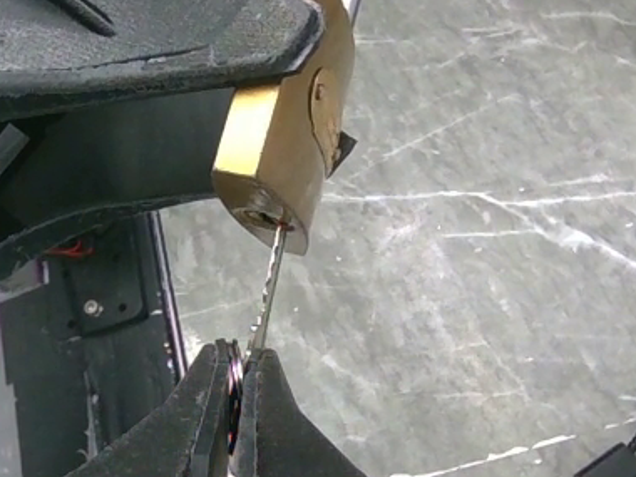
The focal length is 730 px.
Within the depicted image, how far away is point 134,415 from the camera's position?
18.60 inches

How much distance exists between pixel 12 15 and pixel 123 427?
38.3 cm

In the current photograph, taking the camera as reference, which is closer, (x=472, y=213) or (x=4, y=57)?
(x=4, y=57)

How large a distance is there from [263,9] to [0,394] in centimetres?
45.4

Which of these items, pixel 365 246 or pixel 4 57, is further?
pixel 365 246

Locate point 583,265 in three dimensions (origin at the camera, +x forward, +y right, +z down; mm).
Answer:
(454, 161, 17)

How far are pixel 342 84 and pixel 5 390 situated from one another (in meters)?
0.436

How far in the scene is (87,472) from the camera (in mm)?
80

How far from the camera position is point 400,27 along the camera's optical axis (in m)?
0.552

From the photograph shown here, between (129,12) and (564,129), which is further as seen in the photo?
(564,129)

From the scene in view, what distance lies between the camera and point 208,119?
191 millimetres

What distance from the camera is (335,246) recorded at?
49.3 centimetres

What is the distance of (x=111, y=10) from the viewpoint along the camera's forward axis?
132 millimetres

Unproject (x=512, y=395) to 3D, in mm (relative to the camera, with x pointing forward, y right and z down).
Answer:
(431, 114, 93)

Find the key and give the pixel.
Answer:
(270, 283)

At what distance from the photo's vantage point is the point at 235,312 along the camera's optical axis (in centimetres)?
49.0

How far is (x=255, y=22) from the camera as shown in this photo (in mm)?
128

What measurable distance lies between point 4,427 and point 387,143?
13.13 inches
